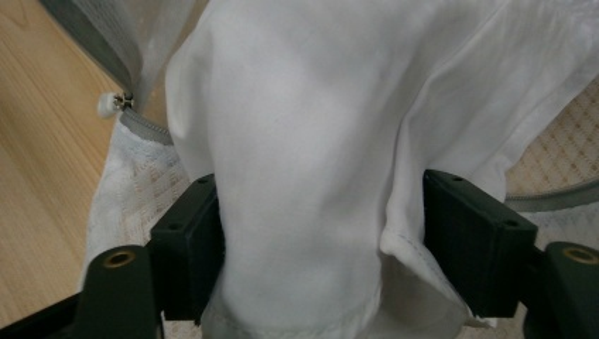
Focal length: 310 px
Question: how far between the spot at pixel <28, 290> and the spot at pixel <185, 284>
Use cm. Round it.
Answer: My estimate is 11 cm.

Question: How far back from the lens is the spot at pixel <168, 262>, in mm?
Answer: Close to 62 mm.

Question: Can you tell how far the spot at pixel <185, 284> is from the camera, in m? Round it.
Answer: It's 0.06 m away.

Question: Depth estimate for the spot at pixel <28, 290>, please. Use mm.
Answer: That's 126 mm.

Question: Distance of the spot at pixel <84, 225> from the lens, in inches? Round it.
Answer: Approximately 5 in.

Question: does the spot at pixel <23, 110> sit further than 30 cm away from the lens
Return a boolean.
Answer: False

